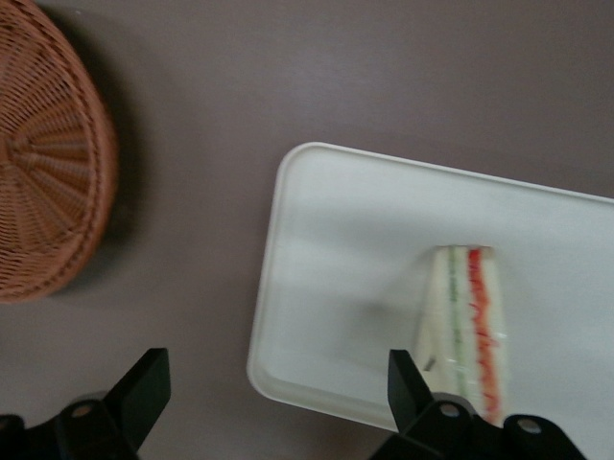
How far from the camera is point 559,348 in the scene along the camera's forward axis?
1.110 feet

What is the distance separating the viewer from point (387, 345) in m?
0.365

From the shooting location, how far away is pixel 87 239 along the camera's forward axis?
320 millimetres

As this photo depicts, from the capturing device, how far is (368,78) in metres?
0.311

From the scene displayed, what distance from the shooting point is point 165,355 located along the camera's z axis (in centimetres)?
14.6

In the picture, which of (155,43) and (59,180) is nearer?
(155,43)

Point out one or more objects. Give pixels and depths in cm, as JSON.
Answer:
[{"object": "sandwich", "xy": [466, 327], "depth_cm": 29.2}, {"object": "tray", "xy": [345, 240], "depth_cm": 34.6}, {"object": "basket", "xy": [44, 154], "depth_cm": 35.8}]

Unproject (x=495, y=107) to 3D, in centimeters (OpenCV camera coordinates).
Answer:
(15.1, -10.4, 30.1)

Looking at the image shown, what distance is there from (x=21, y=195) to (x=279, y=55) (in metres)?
0.295

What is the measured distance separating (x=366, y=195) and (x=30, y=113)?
1.067 feet

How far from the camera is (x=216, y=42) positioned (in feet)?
1.059

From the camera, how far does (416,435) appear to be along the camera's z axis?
0.092 m

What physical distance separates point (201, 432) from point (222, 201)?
272 millimetres

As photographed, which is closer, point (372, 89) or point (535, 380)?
point (372, 89)

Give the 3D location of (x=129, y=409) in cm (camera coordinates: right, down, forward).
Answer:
(-5.6, 5.5, 11.5)

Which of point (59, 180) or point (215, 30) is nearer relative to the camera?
point (215, 30)

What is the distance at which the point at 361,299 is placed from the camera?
35.8cm

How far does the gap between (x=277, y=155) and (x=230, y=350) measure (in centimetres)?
20.9
